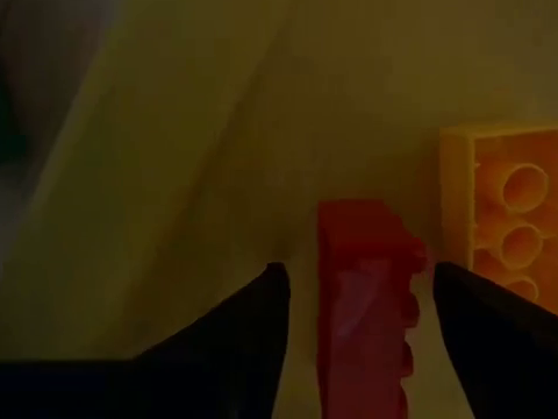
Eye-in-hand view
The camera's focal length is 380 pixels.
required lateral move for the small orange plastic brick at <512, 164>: right
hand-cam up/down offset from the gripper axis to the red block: up 2 cm
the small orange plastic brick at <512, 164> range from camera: 9 cm
